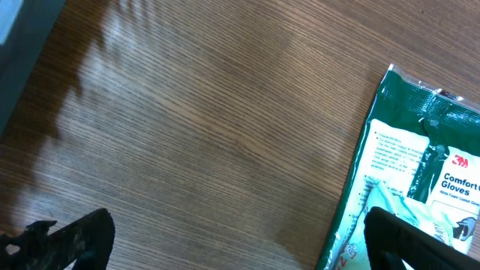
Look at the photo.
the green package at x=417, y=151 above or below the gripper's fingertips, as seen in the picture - above
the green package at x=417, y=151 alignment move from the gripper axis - right 5.9 inches, then down 1.1 inches
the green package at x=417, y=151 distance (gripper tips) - 7.3 inches
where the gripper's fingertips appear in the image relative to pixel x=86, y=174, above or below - below
